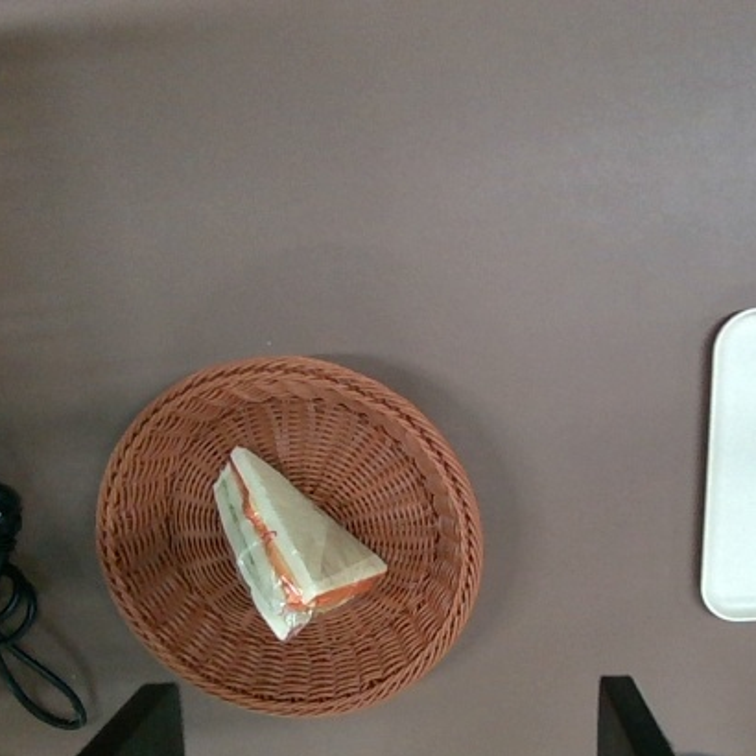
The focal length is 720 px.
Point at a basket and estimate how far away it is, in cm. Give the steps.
Position in the image: (358, 450)
Endpoints: (98, 536), (480, 536)
Span in the image = 480 - 98 = 382 px
Physical span ≈ 28.9 cm
Distance from the camera = focal length * physical span / span in the image = 720 * 28.9 / 382 = 54.5 cm
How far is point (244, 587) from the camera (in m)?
0.591
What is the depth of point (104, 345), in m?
0.553
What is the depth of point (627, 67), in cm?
50.6
